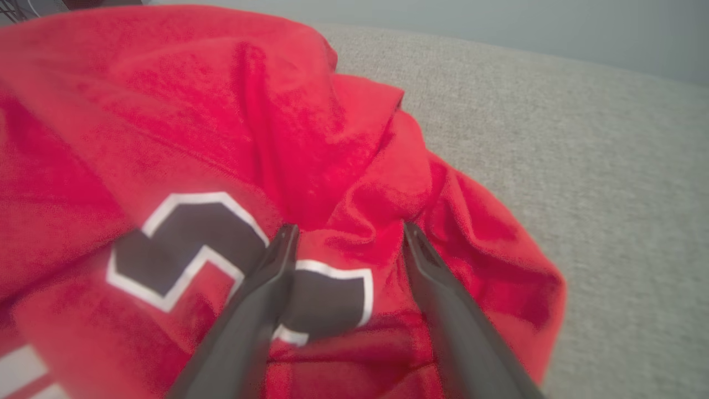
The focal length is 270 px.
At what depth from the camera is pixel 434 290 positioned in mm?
73

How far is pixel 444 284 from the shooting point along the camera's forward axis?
72mm
